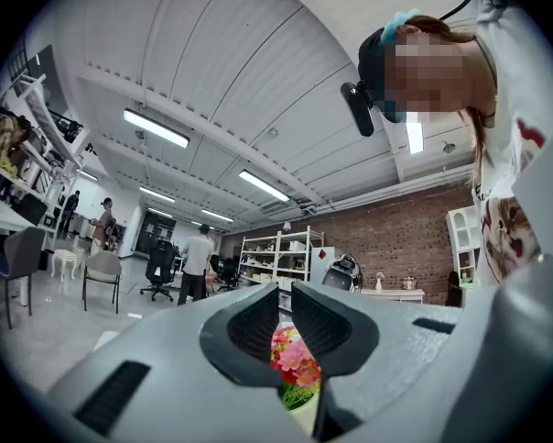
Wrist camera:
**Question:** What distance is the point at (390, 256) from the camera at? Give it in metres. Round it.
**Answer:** 2.2 m.

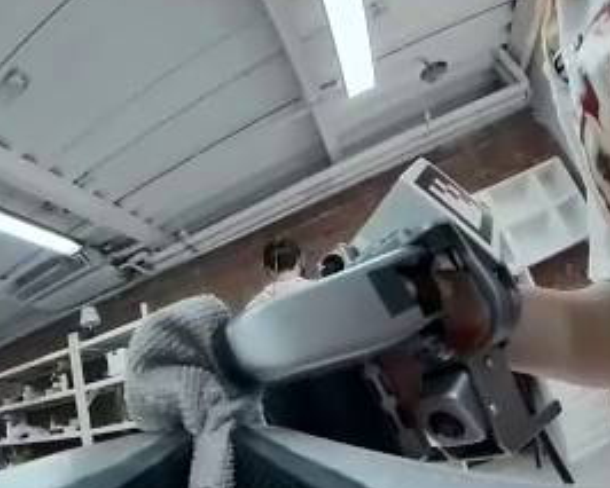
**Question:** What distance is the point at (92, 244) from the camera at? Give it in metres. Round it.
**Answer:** 3.3 m.

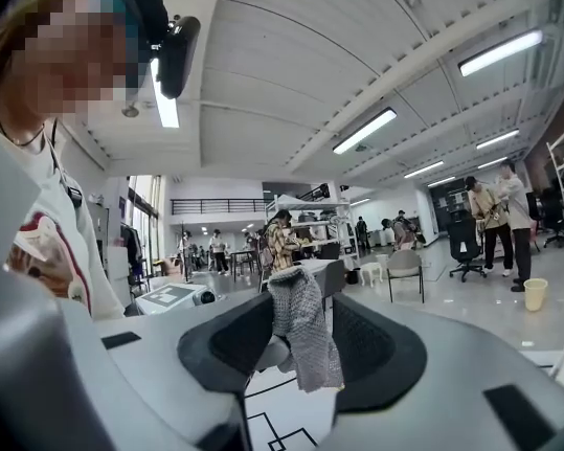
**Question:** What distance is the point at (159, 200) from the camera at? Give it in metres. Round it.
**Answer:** 5.9 m.

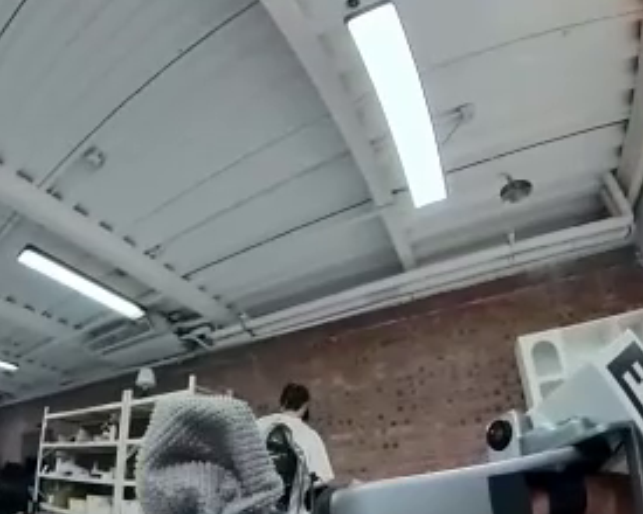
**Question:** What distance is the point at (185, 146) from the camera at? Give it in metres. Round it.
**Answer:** 2.2 m.

